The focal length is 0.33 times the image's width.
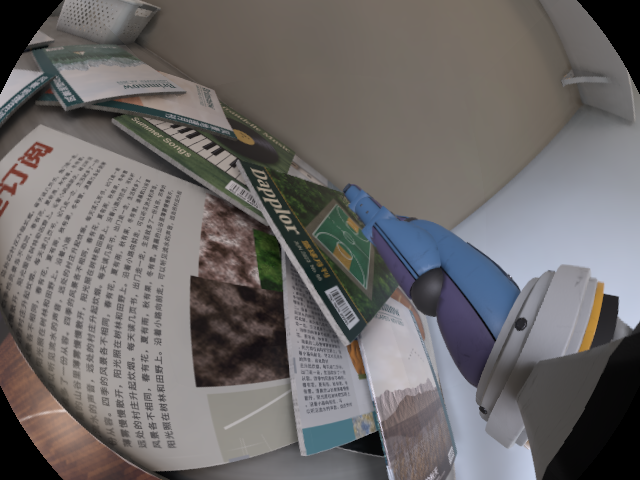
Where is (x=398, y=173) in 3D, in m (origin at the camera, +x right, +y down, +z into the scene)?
(0.179, -0.152, 0.445)

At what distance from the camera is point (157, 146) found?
143mm

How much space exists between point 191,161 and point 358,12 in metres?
0.427

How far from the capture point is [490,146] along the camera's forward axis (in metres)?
0.374

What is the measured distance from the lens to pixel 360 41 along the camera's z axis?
0.279m

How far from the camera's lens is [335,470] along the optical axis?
0.092 meters

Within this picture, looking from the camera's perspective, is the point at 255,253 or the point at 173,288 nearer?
the point at 173,288

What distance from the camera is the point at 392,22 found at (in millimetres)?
243

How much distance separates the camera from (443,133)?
0.378 meters

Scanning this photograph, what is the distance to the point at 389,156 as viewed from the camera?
0.423 metres

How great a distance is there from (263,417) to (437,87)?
0.561 meters

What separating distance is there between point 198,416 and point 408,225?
0.488 feet

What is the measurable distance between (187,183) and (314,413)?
208 mm

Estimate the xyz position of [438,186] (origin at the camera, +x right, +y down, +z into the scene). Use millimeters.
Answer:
(292, -132, 454)

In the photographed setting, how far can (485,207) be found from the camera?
0.459m

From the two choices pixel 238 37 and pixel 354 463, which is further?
pixel 238 37

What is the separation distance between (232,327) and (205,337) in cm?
2.0

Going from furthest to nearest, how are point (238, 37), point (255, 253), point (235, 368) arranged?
point (238, 37) → point (255, 253) → point (235, 368)

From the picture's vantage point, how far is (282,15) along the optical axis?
0.244 metres

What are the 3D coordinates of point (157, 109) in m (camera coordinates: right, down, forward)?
(-0.195, -0.157, 0.166)

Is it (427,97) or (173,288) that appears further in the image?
(427,97)

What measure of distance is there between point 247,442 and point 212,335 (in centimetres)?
6.7

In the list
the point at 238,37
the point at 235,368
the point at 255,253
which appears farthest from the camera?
the point at 238,37
